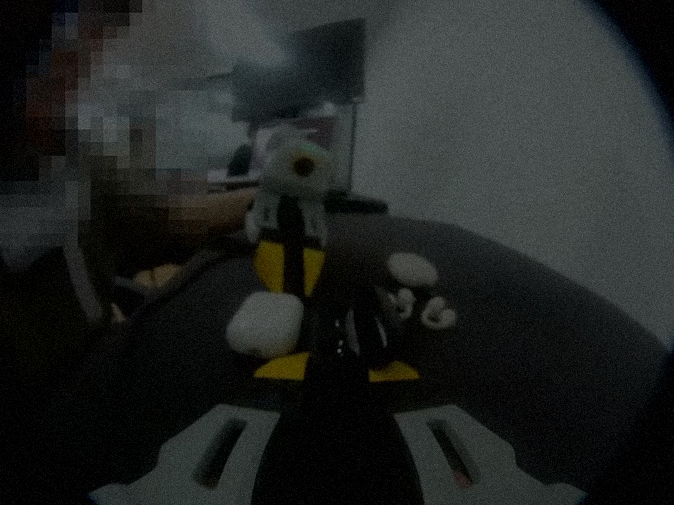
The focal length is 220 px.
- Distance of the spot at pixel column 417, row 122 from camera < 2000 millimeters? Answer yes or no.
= Yes.
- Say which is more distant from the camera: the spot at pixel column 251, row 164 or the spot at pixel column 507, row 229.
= spot at pixel column 251, row 164
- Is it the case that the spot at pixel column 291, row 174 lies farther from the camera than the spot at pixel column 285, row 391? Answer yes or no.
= Yes.
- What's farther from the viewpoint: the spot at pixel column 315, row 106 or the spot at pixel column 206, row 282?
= spot at pixel column 315, row 106
